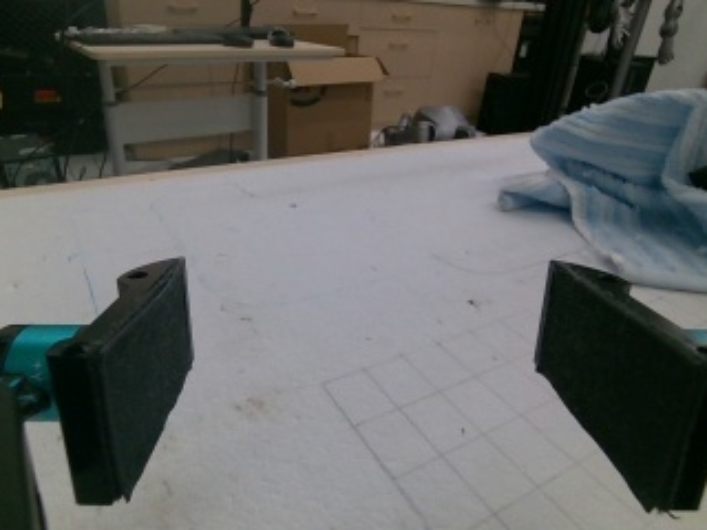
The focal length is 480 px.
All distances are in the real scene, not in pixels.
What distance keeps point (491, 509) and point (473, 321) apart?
0.331 ft

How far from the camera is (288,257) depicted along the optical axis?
27.8 cm

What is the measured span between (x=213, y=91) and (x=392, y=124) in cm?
118.6

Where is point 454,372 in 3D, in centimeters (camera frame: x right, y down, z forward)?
(4.1, 4.4, 20.2)

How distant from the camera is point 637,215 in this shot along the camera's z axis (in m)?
0.35

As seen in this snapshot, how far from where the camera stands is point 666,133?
0.34 m

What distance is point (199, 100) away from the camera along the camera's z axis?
1.86 m

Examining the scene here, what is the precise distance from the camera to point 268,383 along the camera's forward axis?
0.19 meters

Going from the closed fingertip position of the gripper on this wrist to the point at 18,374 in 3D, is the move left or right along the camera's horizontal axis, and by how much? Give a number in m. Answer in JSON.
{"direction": "left", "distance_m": 0.052}

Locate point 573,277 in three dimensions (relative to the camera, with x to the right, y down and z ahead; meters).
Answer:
(0.041, 0.002, 0.094)

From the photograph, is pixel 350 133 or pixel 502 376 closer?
pixel 502 376

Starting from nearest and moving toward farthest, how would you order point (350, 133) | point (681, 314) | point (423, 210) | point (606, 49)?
point (681, 314) < point (423, 210) < point (350, 133) < point (606, 49)

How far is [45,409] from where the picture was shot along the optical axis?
68 mm

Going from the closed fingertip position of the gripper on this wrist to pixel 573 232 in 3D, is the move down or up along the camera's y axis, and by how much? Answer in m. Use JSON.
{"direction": "up", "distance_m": 0.029}

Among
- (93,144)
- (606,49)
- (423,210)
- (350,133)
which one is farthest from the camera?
(606,49)

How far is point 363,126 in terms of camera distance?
102.26 inches

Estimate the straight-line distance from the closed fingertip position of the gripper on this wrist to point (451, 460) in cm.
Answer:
8.1

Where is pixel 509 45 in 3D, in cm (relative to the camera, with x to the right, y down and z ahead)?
(100.0, -142.0, 316.5)

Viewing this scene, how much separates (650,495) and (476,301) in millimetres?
181

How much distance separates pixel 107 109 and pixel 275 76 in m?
0.82

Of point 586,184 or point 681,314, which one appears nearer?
point 681,314

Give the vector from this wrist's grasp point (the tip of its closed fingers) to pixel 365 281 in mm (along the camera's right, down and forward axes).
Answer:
(5, 2, 147)

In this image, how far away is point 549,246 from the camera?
1.046 ft

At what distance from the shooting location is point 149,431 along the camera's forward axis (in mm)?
76

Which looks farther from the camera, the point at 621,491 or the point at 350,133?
the point at 350,133

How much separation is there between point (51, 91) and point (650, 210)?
7.634 ft

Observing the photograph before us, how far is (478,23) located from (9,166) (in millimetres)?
2679
